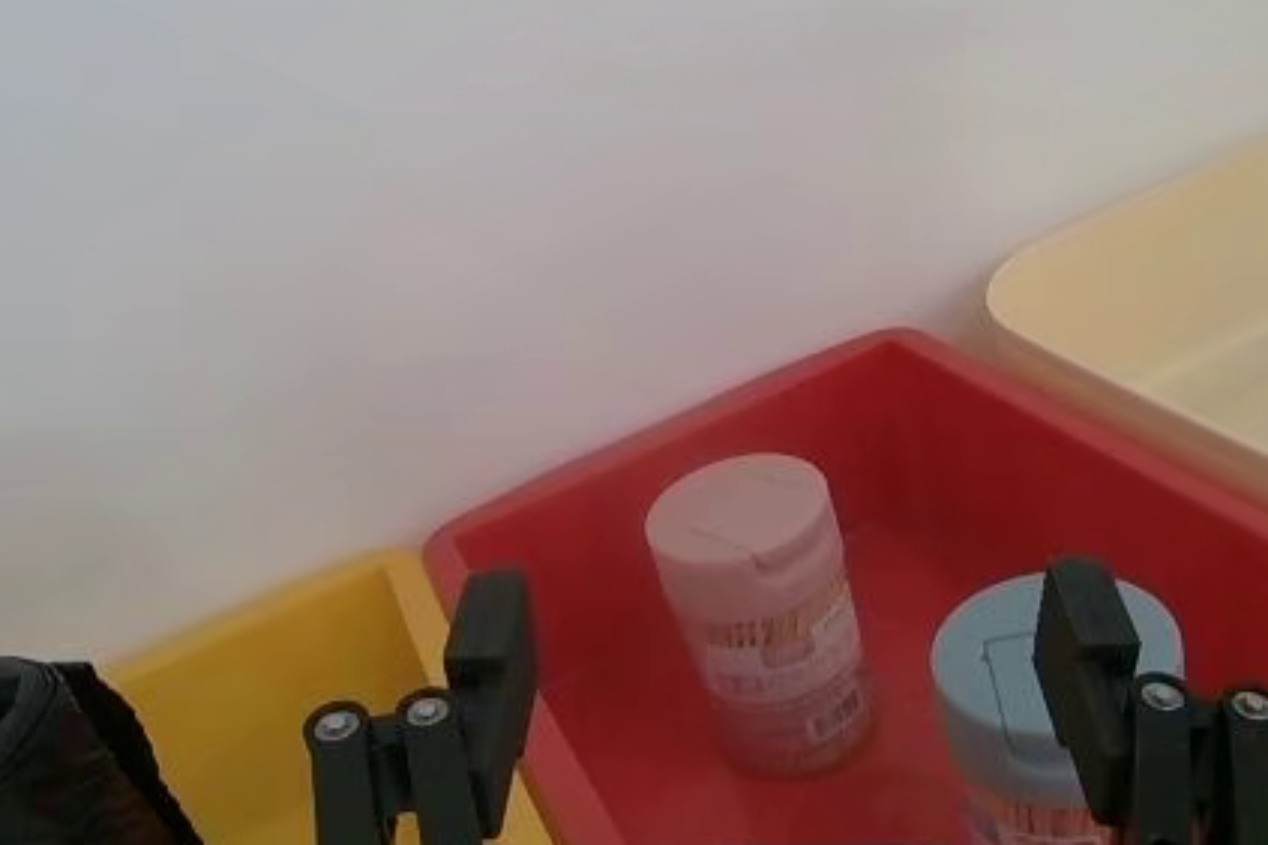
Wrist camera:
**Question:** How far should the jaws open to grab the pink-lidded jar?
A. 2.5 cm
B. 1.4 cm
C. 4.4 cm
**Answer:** C

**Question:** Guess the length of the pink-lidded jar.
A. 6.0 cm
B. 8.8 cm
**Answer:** B

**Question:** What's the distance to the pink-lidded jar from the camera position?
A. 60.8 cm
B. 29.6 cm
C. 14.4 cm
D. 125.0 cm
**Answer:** B

